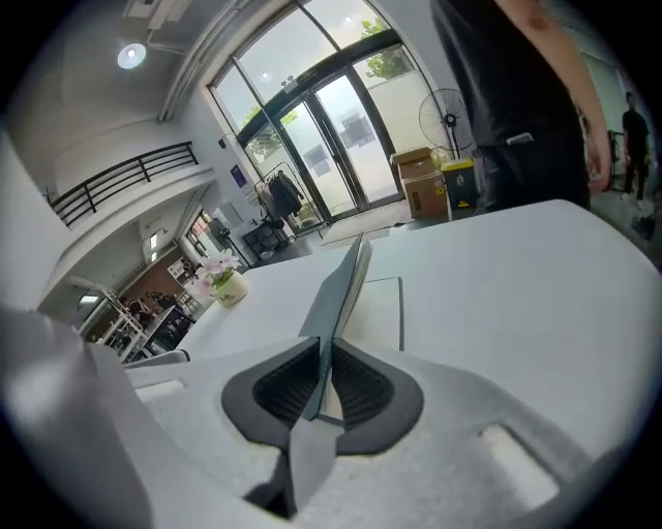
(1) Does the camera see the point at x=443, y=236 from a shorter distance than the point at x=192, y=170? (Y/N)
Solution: Y.
